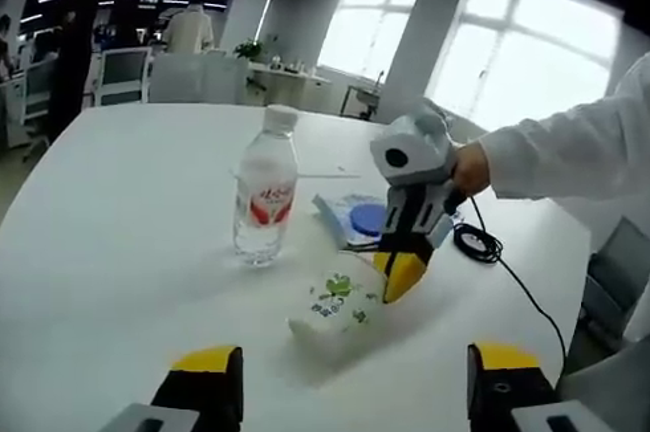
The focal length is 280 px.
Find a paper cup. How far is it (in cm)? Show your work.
Location: (342, 302)
Endpoints: (319, 340), (366, 261)
Apparent span = sqrt((366 - 319)^2 + (340 - 261)^2) = 92 px
True span ≈ 8.0 cm
Depth = focal length * true span / apparent span = 280 * 8.0 / 92 = 24.3 cm
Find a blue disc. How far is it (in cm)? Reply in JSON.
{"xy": [366, 216], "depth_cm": 46.4}
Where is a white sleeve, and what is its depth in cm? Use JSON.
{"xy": [564, 162], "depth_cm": 24.9}
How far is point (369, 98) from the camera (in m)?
2.922
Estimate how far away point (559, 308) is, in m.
0.435
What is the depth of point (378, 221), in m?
0.460
